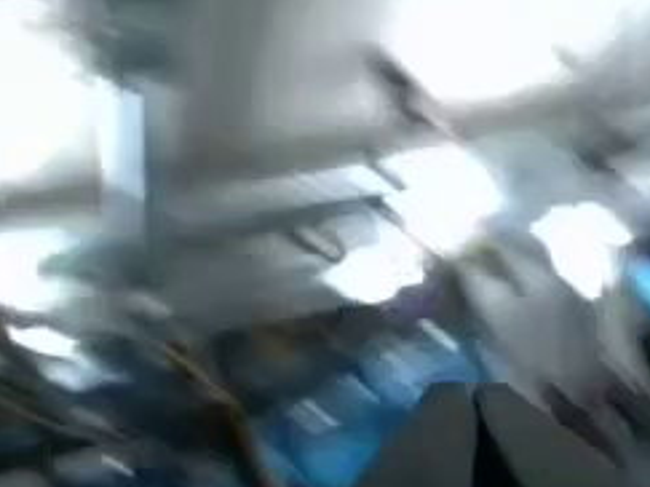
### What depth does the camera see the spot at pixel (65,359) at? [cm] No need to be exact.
about 434 centimetres

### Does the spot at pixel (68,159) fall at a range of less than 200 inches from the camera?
yes

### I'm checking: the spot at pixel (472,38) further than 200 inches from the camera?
no

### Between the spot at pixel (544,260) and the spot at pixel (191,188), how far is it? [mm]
about 1806 millimetres

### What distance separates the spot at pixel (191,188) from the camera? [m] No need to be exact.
about 3.96 metres

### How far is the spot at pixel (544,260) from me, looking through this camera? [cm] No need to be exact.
about 438 centimetres

